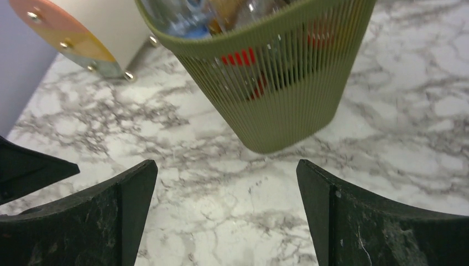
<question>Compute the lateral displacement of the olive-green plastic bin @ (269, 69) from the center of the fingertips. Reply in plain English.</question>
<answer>Laterally, the olive-green plastic bin @ (269, 69) lies away from the gripper tips by 4.1 cm right.</answer>
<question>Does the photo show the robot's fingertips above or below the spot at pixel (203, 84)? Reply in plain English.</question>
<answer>In the photo, the robot's fingertips are below the spot at pixel (203, 84).</answer>
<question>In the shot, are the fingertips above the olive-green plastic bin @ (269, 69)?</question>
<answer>No.</answer>
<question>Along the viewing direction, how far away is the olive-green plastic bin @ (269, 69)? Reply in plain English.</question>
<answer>Measured from the camera, the olive-green plastic bin @ (269, 69) is 23.9 cm away.</answer>
